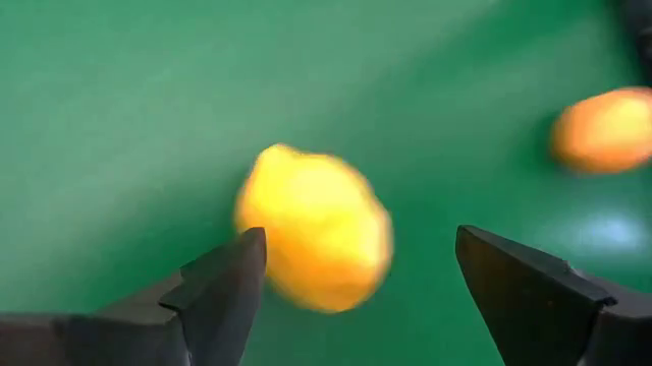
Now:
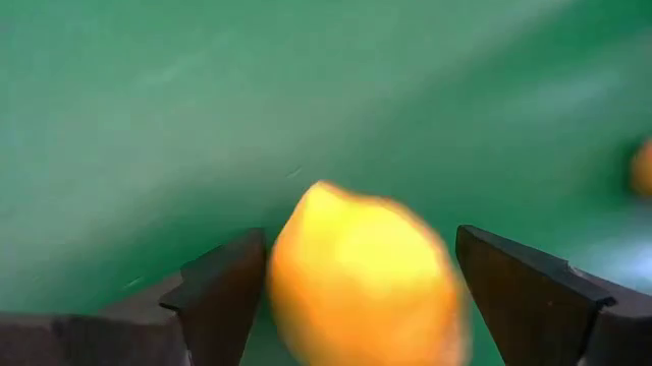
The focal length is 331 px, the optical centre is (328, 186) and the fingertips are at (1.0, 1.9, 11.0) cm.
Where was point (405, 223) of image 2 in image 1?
[345, 176]
